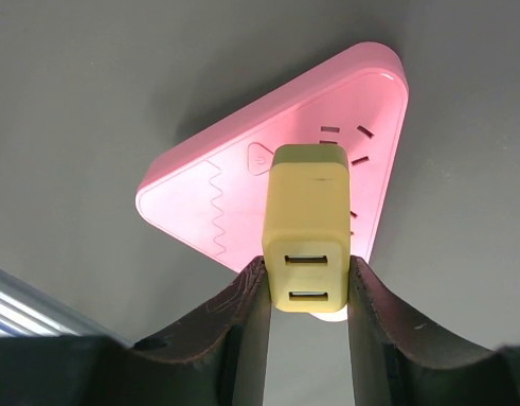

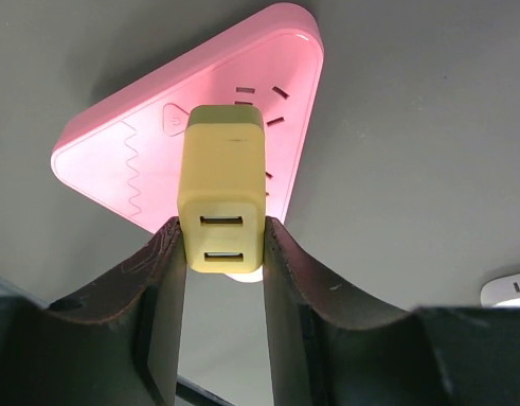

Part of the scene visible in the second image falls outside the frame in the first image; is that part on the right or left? Right
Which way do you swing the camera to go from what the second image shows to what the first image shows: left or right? Left
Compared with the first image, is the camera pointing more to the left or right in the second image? Right
